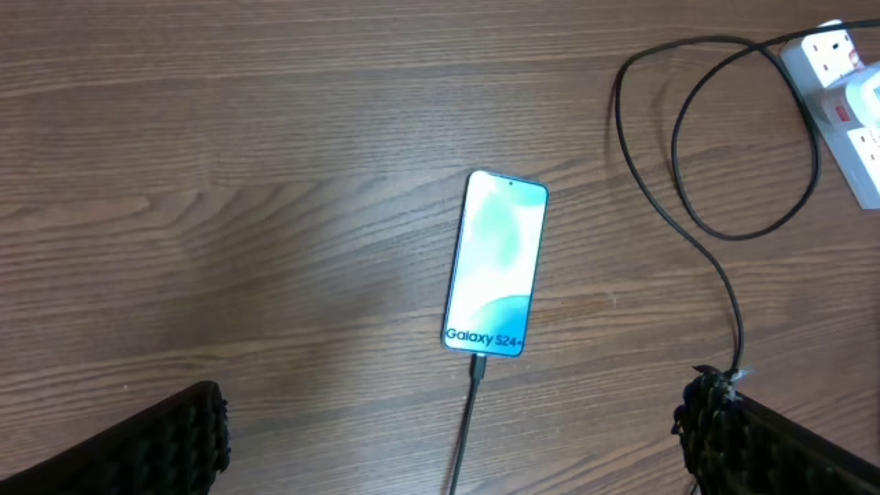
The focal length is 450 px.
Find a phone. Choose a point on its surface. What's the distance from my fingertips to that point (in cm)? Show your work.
Where the fingertips would meet: pixel (436, 406), depth ≈ 9.5 cm
Phone: pixel (505, 200), depth ≈ 39.8 cm
Ahead = object depth - fingertip depth = 39.8 - 9.5 = 30.3 cm
Right of the fingertips ≈ 5.8 cm
Down from the fingertips ≈ -7.7 cm
Straight-line distance = √(ahead² + right² + down²) = √(30.3² + 5.8² + (-7.7)²) = 31.8 cm
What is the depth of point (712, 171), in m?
0.453
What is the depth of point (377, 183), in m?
0.384
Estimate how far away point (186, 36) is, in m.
0.352
